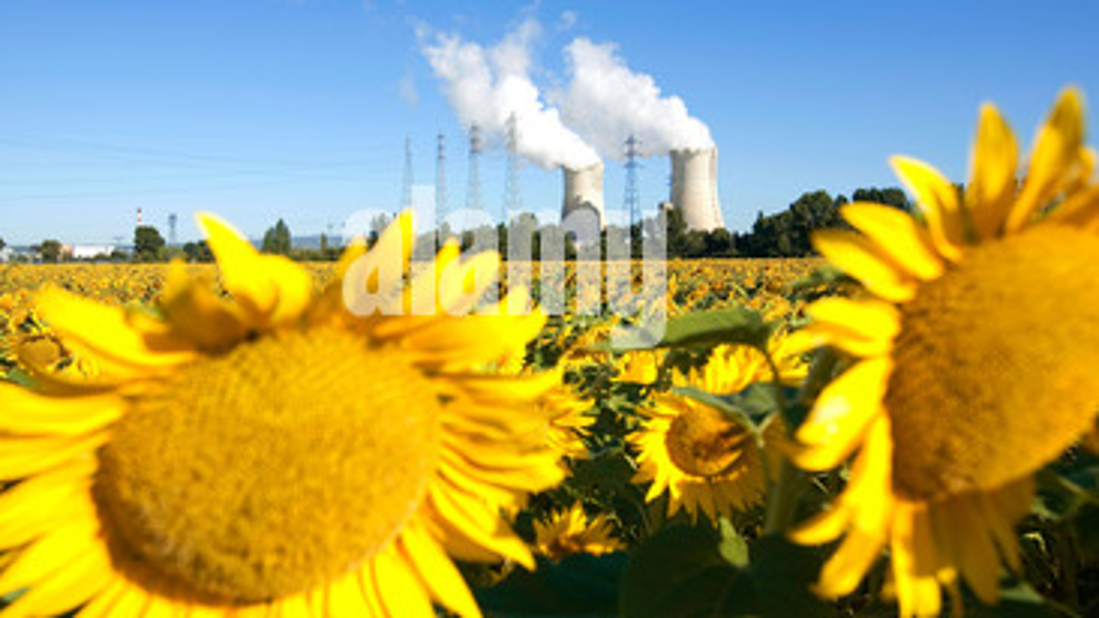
Query: Report the depth value at the sunflower near (268, 472). [mm] Digits only.
Result: 384
Query: how long is the sunflower center disc near (271, 466) actually, not in the image
[mm] Digits only.
Result: 139
Query: Range to the sunflower center disc near (271, 466) (mm)? Digits only.
Result: 385
